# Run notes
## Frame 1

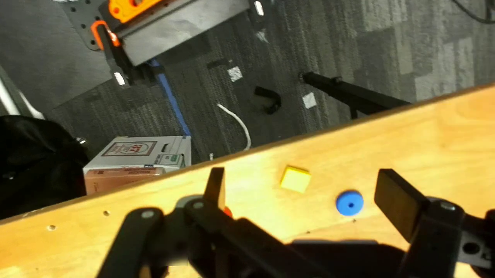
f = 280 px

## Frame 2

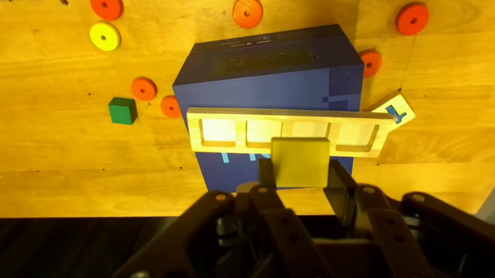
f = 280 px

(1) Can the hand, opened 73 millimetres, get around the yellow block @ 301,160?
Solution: yep
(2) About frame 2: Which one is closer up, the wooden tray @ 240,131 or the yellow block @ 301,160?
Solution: the yellow block
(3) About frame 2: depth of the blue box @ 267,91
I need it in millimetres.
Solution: around 290 millimetres
